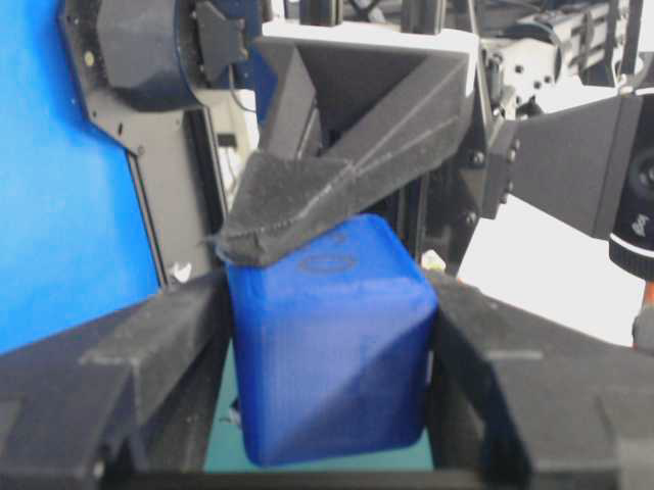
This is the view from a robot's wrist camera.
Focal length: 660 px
Input: Give me the depth of the surface at (406, 222).
A. 8.9 in
B. 17.9 in
C. 36.2 in
Output: A.
Input: Of the surface at (215, 219) and the surface at (33, 180), which has the smaller depth?
A. the surface at (33, 180)
B. the surface at (215, 219)
Output: A.
Input: what's the real distance the surface at (406, 222) to the surface at (314, 19)
A. 6.3 in
B. 2.9 in
Output: B.
Input: depth of the surface at (594, 443)
A. 0.9 in
B. 3.1 in
C. 1.7 in
Output: B.
Input: How far is it from the surface at (33, 180) over to the surface at (32, 174)?
Output: 0.2 in
Input: Could you estimate how far the surface at (314, 19) is from the camera?
A. 7.5 in
B. 12.8 in
Output: A.
Input: What's the depth of the surface at (448, 349) in this frame?
A. 4.4 in
B. 2.4 in
Output: A.
Input: I want to know how far the surface at (32, 174) is from the camera.
A. 34.5 in
B. 58.8 in
C. 20.2 in
Output: C.
